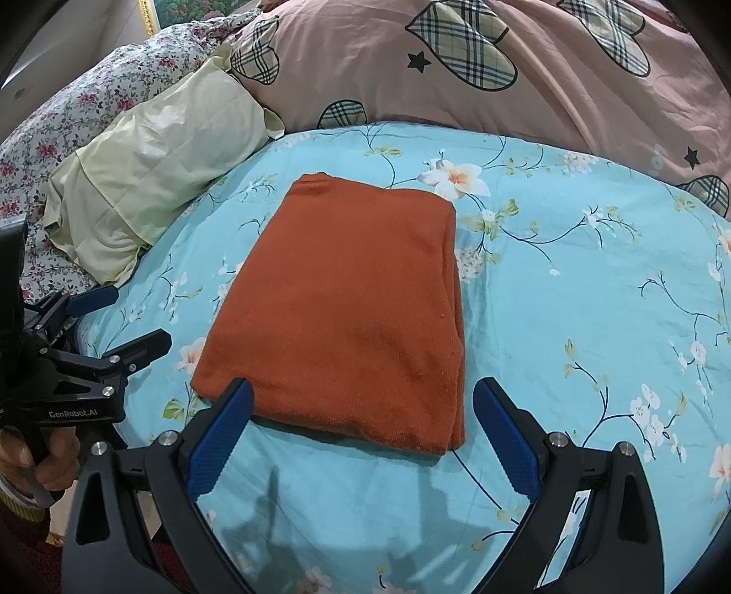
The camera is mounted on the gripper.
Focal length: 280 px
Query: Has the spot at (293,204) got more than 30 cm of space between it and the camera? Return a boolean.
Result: True
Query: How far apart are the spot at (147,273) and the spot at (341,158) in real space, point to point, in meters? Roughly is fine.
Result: 0.42 m
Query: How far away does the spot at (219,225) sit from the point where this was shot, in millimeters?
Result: 444 mm
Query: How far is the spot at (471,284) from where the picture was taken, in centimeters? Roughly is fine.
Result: 27 cm
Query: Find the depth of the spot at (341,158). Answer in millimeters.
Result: 459 mm
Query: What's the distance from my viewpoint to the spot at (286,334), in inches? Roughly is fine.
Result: 9 in
